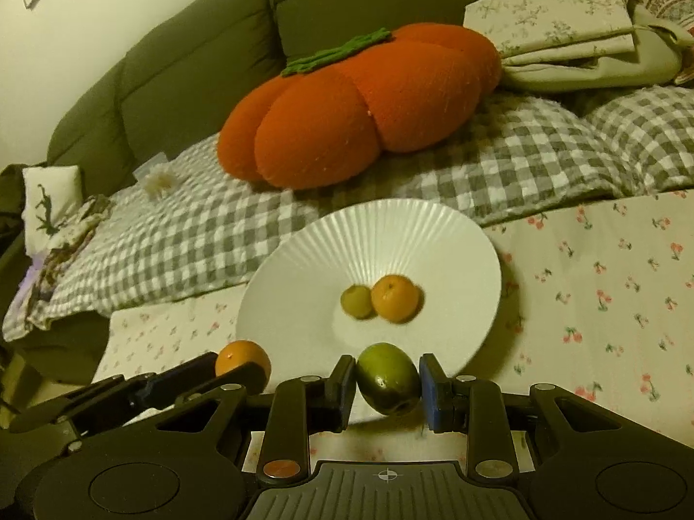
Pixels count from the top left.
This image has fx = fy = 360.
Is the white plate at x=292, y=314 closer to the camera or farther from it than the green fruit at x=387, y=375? farther
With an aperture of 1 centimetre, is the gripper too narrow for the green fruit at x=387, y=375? yep
